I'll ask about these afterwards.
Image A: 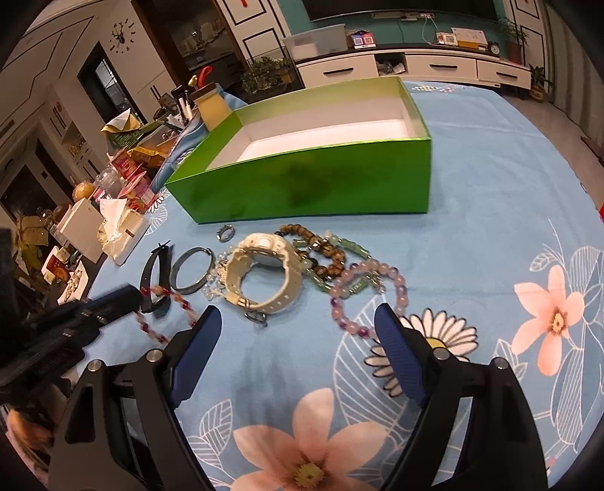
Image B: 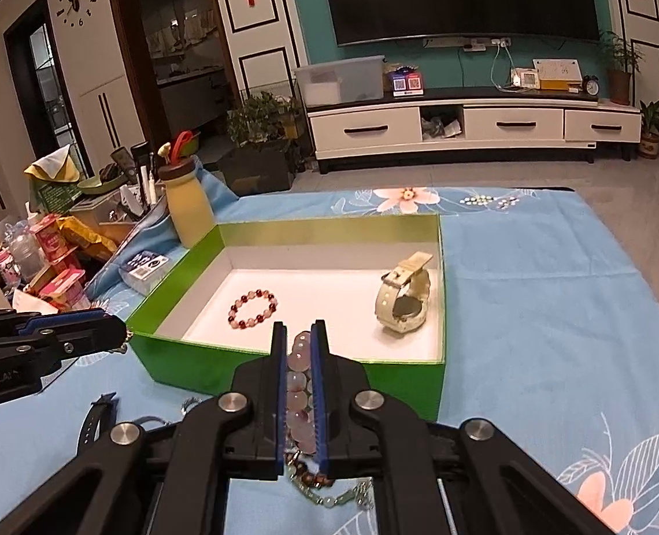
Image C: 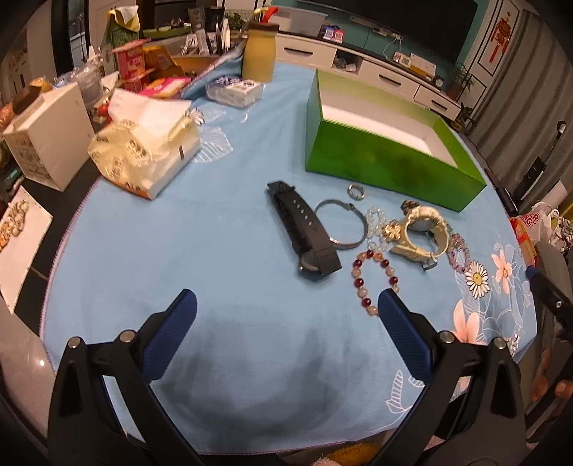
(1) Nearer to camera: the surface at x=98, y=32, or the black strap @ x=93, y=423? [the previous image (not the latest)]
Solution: black strap @ x=93, y=423
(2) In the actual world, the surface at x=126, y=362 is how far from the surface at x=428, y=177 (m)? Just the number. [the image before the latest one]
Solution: 1.686
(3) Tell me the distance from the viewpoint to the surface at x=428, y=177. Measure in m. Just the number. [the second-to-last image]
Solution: 1.749
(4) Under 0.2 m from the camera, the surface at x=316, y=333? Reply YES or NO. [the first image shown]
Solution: YES
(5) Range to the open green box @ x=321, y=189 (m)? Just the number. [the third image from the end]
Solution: 0.192
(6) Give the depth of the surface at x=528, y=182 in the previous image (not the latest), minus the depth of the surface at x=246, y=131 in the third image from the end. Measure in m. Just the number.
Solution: 1.178
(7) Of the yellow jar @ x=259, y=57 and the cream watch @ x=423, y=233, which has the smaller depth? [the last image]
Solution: cream watch
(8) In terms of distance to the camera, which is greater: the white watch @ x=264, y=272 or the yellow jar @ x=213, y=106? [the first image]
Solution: yellow jar
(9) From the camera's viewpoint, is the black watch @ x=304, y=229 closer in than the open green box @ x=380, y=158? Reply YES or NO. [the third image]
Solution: YES
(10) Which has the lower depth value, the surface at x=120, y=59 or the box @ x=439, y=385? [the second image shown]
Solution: box @ x=439, y=385
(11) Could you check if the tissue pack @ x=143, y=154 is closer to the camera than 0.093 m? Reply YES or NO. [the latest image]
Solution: NO
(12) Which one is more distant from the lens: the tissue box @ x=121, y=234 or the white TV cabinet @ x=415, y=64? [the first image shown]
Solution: white TV cabinet
